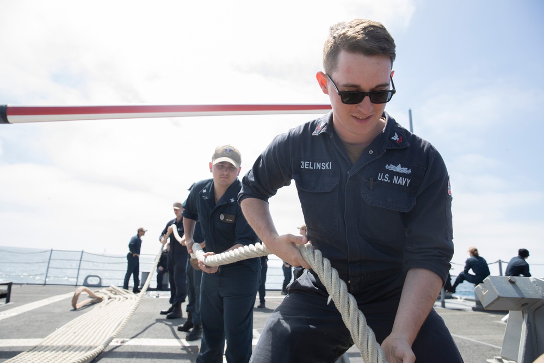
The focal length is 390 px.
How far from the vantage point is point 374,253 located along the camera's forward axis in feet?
5.41

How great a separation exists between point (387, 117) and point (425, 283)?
0.82 m

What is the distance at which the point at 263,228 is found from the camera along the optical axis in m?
1.83

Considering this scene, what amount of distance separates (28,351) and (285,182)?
140 inches

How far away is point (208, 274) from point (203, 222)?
19.3 inches

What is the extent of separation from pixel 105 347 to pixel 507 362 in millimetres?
3828

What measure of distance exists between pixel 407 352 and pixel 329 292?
0.35 m

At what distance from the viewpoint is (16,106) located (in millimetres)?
2984

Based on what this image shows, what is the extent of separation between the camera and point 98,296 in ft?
26.1

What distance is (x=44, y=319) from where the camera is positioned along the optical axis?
6.00m

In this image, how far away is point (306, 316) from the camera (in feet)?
5.51

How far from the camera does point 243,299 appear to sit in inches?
122

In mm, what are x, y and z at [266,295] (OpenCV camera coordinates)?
(-174, 3486, 11914)

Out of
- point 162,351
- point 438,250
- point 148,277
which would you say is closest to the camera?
point 438,250

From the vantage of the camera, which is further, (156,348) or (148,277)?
(148,277)

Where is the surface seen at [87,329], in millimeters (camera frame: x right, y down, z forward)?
(-2270, 1824, 4812)

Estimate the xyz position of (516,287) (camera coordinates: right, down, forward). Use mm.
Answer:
(1689, 729, 2697)

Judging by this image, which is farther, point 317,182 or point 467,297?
point 467,297

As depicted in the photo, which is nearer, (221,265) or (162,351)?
(221,265)

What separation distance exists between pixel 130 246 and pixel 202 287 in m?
8.15

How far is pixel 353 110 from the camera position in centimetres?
160

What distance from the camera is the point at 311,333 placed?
5.37 ft

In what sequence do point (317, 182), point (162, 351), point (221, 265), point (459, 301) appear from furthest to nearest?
1. point (459, 301)
2. point (162, 351)
3. point (221, 265)
4. point (317, 182)
